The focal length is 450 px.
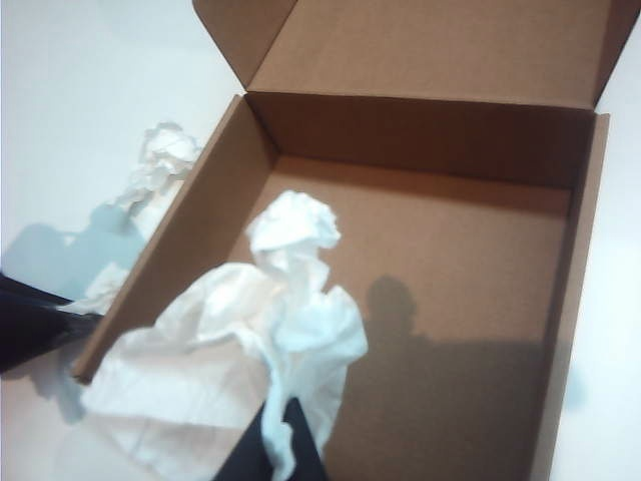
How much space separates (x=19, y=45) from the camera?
1.889 feet

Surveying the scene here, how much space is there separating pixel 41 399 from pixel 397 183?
269 millimetres

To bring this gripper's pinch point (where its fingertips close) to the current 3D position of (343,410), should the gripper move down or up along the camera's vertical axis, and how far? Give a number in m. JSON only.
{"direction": "down", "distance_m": 0.048}

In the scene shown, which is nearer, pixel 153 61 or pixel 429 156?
pixel 429 156

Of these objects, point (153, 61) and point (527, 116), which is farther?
point (153, 61)

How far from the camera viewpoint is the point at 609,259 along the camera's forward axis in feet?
0.738

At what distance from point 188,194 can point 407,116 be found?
0.129 meters

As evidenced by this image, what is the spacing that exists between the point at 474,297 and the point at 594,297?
55 mm

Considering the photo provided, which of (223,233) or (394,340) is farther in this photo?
(223,233)

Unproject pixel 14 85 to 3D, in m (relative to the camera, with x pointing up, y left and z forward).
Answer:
(0.177, 0.360, 0.526)

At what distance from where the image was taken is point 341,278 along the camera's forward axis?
26.6cm

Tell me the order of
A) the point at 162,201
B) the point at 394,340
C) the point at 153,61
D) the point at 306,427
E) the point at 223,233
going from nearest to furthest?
1. the point at 306,427
2. the point at 394,340
3. the point at 223,233
4. the point at 162,201
5. the point at 153,61

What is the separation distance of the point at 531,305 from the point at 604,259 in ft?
0.141

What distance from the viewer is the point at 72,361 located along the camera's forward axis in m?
0.304

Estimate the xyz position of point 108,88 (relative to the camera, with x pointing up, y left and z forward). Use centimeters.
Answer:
(14.9, 21.5, 45.3)

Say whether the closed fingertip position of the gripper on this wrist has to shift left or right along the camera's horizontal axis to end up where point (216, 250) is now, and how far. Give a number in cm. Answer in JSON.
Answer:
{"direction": "left", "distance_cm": 6.1}

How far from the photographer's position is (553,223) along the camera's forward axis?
0.788ft

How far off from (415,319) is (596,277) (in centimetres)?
9.0

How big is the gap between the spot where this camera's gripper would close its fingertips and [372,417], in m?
0.139

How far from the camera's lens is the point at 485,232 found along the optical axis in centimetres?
25.0

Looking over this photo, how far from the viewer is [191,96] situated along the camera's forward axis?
1.322ft

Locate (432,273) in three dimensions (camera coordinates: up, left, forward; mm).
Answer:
(-19, -58, 249)

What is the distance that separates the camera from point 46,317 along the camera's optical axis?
0.265 m

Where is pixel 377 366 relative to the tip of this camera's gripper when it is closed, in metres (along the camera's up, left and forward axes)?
(-0.028, -0.035, 0.138)

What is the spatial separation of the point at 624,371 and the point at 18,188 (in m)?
0.483

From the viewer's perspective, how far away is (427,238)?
26.0 centimetres

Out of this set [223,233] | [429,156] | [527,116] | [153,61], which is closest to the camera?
[527,116]
